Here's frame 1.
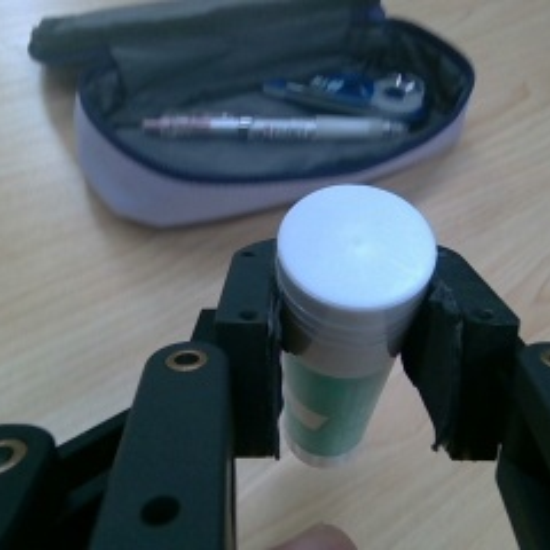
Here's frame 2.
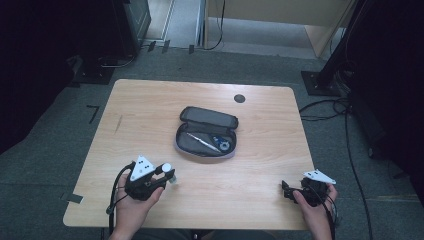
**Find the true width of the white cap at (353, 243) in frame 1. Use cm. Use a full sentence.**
A grasp on the white cap at (353, 243) in frame 1 requires a jaw opening of about 2.8 centimetres.

